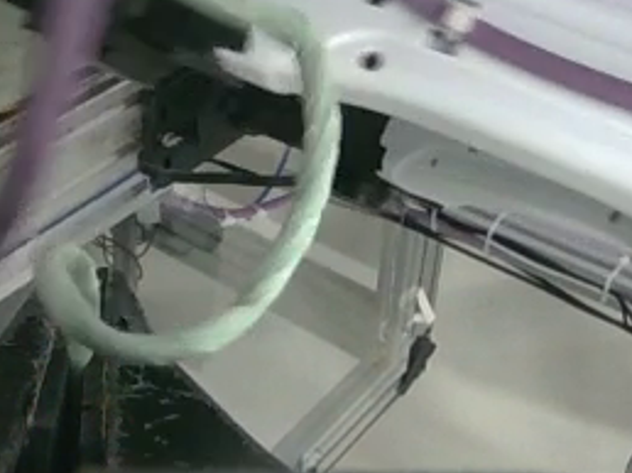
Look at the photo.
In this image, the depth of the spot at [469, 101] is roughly 271 millimeters.
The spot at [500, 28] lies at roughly 268 millimeters from the camera.
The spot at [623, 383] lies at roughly 1086 millimeters from the camera.
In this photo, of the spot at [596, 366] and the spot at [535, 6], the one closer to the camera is the spot at [535, 6].
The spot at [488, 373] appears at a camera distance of 1213 millimeters.
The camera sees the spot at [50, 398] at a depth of 91 millimeters.
